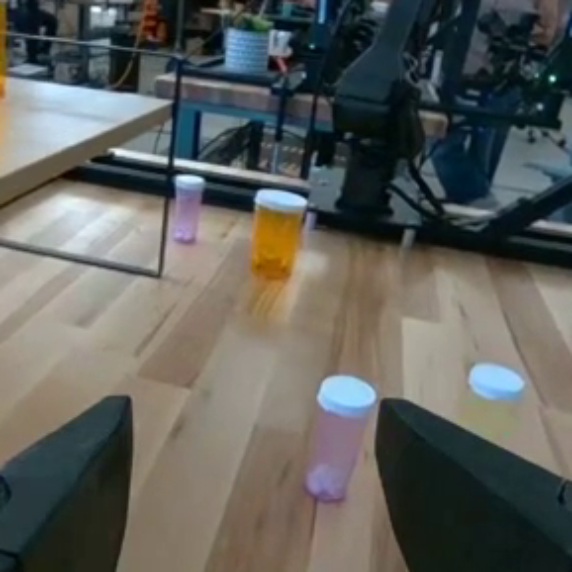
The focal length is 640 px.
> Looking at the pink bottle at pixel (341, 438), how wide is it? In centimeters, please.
Approx. 2.4 centimetres.
